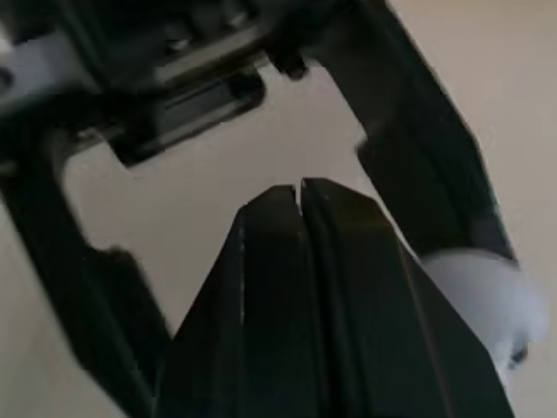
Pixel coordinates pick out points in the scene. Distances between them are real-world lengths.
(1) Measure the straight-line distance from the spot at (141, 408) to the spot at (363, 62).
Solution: 79 mm.
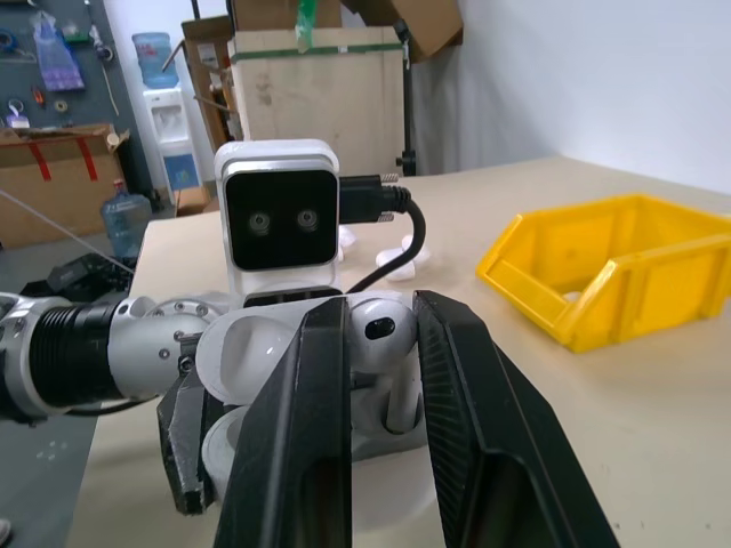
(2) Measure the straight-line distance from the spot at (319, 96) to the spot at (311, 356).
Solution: 1112 mm.
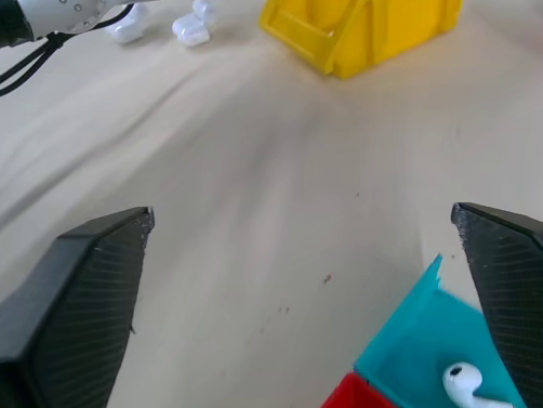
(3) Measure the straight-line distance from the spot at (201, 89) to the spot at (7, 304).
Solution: 363 mm.
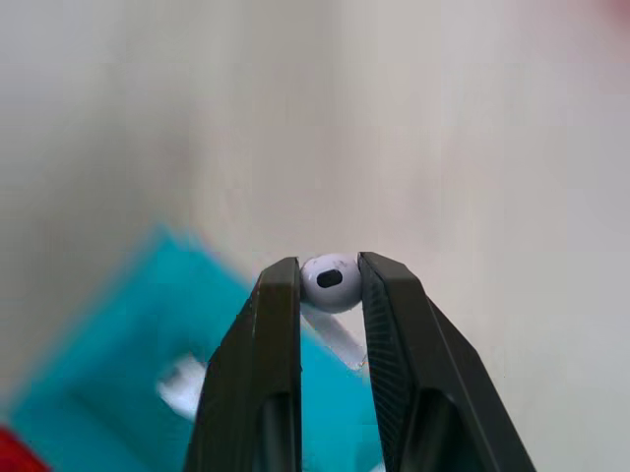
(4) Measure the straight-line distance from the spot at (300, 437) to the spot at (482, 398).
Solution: 31 mm.
